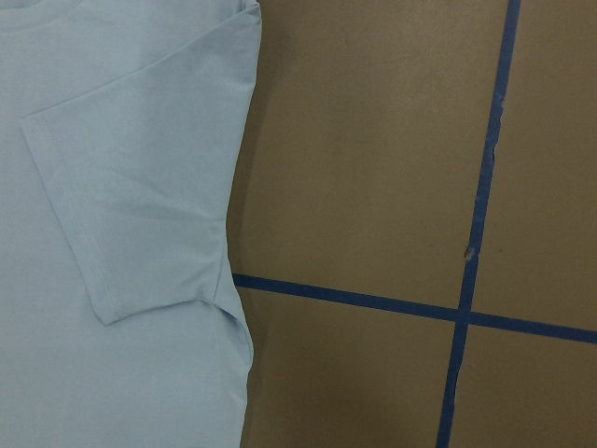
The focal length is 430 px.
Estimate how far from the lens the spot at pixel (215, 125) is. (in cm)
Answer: 35.0
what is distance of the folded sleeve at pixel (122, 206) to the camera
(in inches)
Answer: 13.7
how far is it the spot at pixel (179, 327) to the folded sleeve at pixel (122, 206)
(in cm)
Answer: 10.7
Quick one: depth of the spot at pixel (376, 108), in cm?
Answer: 34.9
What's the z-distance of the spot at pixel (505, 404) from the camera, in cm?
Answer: 34.0
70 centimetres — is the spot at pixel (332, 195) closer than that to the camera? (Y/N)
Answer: Y
